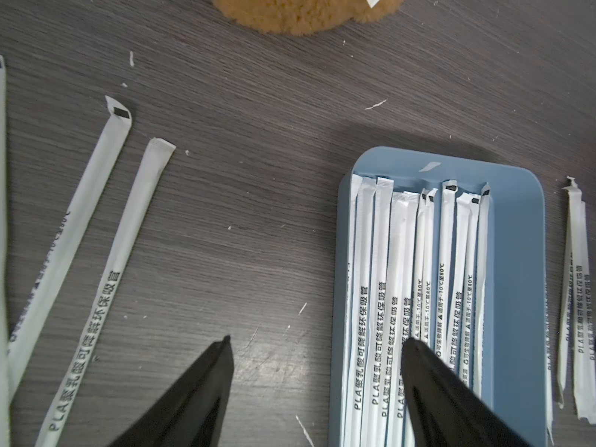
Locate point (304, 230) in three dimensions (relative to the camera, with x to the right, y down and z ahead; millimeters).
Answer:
(5, 5, 200)

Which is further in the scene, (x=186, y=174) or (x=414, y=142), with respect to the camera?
(x=414, y=142)

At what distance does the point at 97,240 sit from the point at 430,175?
256 millimetres

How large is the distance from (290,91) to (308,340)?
7.36 inches

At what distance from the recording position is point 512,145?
0.256 m

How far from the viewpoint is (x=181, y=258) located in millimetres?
178

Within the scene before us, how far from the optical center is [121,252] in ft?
0.549

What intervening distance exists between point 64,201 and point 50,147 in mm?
33

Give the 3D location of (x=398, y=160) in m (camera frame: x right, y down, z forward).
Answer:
(0.078, -0.046, 0.188)

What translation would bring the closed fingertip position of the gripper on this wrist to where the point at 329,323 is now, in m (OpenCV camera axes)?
(0.021, 0.027, 0.107)

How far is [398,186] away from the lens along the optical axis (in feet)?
0.706

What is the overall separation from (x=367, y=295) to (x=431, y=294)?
6.6 cm

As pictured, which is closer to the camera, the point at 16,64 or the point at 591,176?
the point at 16,64

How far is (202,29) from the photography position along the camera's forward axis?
18.5 centimetres

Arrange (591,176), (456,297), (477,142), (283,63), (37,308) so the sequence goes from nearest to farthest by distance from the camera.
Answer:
(37,308) < (283,63) < (456,297) < (477,142) < (591,176)

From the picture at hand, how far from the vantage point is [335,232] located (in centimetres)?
20.6

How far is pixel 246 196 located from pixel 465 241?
20.0cm

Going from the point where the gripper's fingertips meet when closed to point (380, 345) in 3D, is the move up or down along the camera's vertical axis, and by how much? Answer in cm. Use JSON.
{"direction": "down", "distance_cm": 4.4}

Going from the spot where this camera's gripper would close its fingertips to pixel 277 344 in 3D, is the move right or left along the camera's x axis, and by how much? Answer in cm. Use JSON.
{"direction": "left", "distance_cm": 2.0}

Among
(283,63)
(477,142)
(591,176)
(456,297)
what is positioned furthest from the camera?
(591,176)

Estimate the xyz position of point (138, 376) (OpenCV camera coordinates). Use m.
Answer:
(-0.104, 0.094, 0.171)

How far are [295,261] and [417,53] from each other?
0.712 ft

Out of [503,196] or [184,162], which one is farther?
[503,196]

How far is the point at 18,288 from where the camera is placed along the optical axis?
158 mm

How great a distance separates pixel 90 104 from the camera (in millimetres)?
168

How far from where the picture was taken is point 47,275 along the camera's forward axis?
0.155 metres

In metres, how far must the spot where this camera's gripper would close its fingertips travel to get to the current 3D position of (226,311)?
0.105
